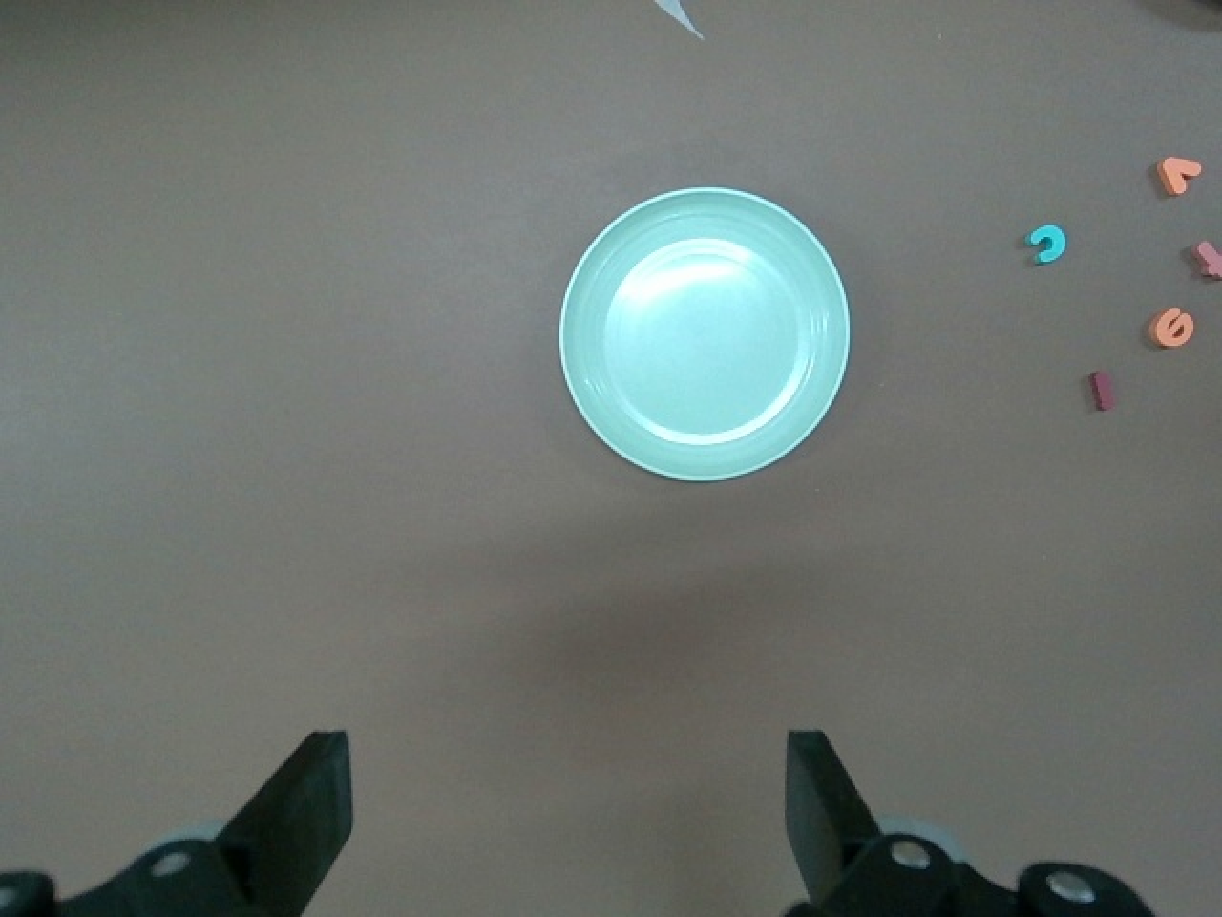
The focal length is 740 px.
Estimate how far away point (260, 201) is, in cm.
52.2
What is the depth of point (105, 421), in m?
0.55
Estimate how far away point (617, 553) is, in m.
0.55
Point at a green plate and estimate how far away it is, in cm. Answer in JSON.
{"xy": [707, 306], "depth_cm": 51.9}
